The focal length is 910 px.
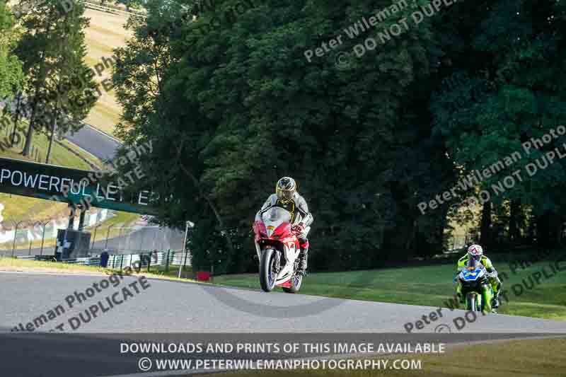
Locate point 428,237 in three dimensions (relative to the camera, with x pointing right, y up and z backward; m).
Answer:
(6.70, -2.25, -42.12)

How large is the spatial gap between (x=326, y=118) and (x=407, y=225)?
7.43 metres

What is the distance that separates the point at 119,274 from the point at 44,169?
118 ft

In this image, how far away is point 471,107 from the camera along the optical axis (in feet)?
130

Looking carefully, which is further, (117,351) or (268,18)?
(268,18)

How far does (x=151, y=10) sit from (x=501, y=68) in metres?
21.5

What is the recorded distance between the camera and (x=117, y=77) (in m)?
52.1

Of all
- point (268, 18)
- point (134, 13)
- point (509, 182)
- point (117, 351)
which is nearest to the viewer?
point (117, 351)

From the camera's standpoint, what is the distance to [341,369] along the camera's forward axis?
24.9ft

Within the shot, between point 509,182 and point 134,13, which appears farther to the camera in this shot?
point 134,13

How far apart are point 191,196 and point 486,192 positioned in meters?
16.2

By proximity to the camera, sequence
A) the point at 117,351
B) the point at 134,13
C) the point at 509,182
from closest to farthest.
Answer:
the point at 117,351 < the point at 509,182 < the point at 134,13

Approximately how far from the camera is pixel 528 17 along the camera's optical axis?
38688 mm

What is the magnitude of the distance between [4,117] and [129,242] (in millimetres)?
17461

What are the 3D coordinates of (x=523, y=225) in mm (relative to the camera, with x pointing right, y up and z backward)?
(12927, -2012, -49031)

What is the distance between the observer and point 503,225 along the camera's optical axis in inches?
1923

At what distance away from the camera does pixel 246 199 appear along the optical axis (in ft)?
133

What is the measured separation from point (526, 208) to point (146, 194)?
65.0 ft

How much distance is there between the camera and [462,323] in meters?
14.0

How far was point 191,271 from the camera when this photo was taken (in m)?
49.8

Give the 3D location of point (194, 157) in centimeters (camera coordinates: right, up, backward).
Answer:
(-458, 162, -4753)

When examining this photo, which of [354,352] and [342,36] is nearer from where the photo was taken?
[354,352]

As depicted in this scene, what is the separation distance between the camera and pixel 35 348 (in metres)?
7.78
